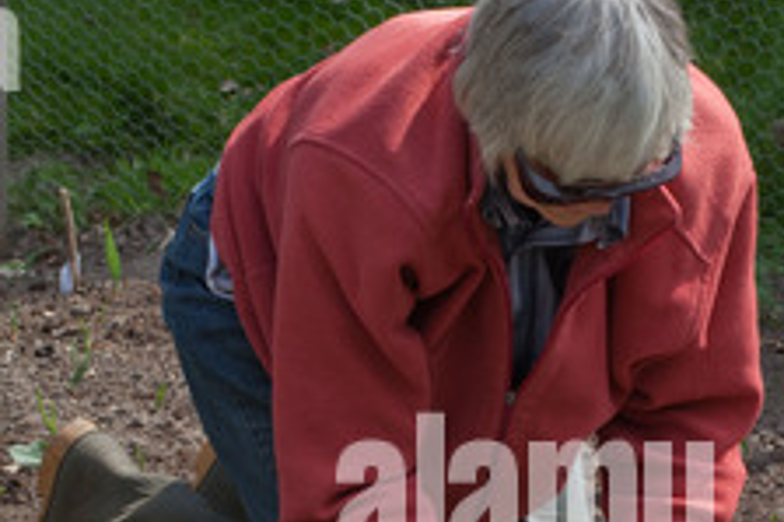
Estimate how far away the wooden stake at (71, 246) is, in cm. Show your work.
Edges: (65, 187), (76, 291)
Real span: about 21.8 cm
Span in the image = sqrt((76 - 65)^2 + (291 - 187)^2) = 105 px
Focal length: about 2290 px
Depth = focal length * real span / span in the image = 2290 * 21.8 / 105 = 475.4 cm
